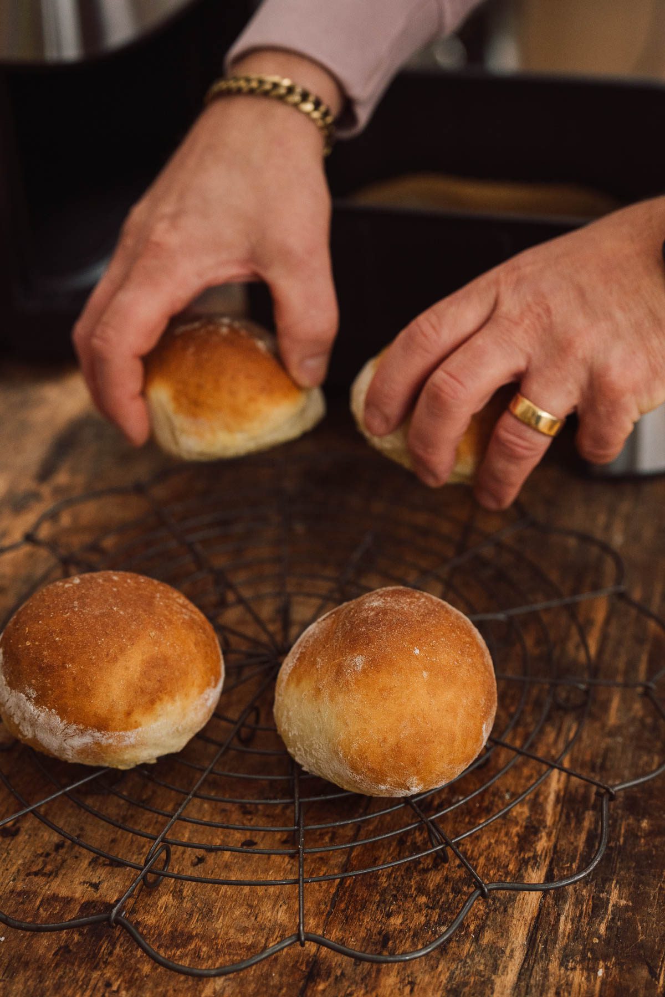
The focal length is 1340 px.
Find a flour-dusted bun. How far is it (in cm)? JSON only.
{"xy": [388, 694], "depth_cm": 52.9}
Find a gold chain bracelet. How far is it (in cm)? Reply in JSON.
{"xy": [282, 94], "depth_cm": 64.2}
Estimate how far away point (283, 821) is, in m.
0.548
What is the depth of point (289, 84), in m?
0.643
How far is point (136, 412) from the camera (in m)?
0.657
